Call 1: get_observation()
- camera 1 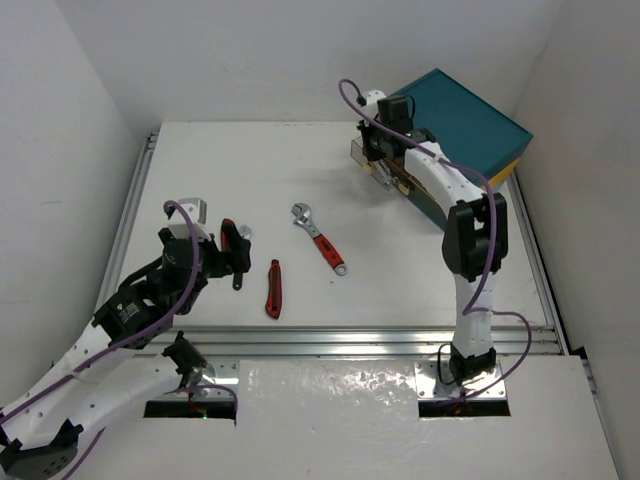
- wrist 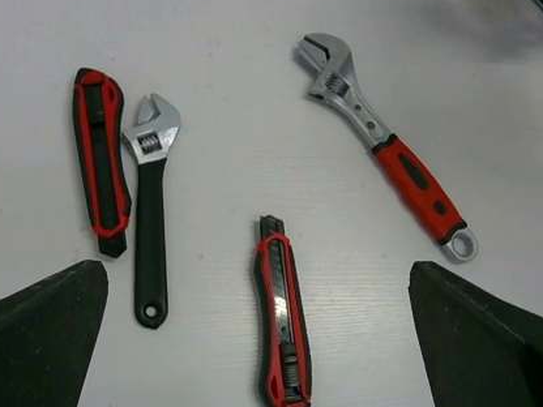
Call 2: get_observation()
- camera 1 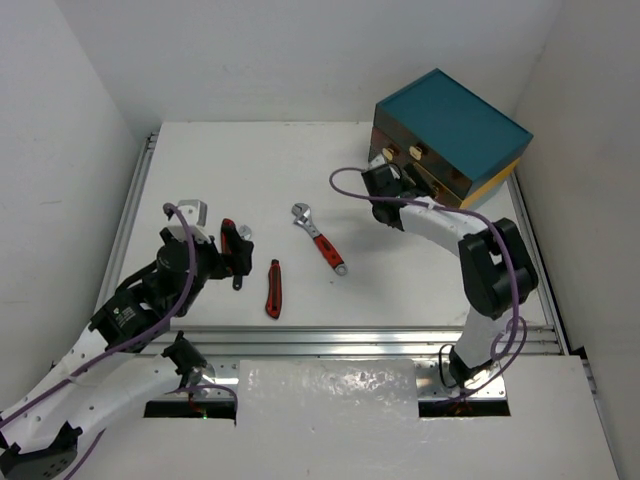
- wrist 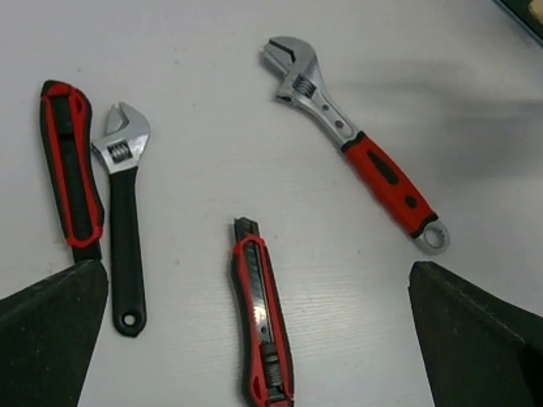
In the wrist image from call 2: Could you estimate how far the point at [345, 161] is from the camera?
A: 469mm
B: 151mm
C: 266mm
A

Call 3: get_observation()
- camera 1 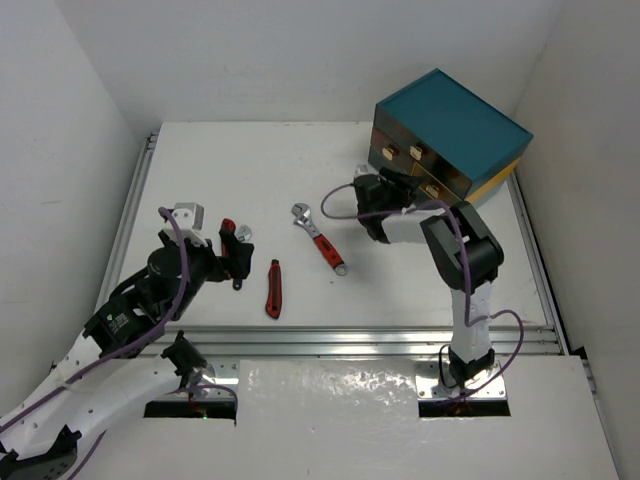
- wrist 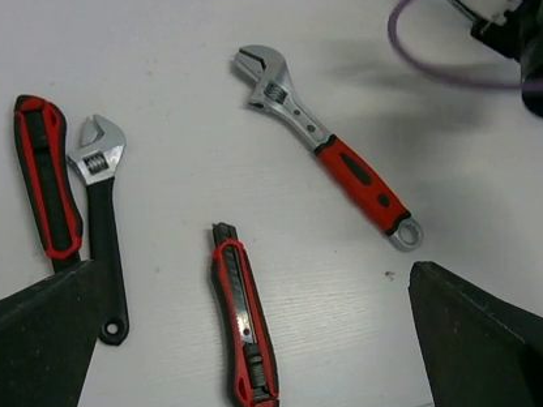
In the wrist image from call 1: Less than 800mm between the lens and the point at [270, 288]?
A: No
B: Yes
B

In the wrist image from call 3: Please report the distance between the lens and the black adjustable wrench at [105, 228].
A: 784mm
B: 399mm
B

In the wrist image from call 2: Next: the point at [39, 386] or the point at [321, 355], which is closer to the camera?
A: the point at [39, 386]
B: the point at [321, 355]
A

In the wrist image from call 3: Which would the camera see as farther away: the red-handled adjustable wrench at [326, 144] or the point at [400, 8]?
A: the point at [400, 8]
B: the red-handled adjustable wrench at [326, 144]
A

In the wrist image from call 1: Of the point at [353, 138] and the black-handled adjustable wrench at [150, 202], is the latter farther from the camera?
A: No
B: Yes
A

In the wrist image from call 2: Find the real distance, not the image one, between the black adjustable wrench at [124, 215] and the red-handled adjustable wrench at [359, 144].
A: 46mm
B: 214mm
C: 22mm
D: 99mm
B

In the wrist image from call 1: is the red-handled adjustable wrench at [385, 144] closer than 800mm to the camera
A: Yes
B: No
A

